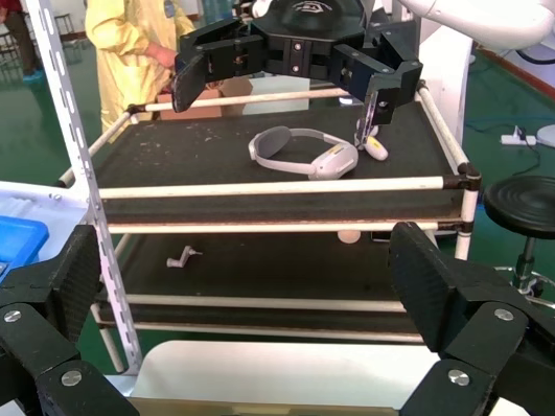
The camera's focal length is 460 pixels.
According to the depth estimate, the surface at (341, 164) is 119.0cm from the camera.
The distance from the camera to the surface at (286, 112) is 163.4cm.
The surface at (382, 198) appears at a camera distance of 111.6cm.
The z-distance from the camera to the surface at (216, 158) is 137.2cm.
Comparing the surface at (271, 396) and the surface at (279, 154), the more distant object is the surface at (279, 154).
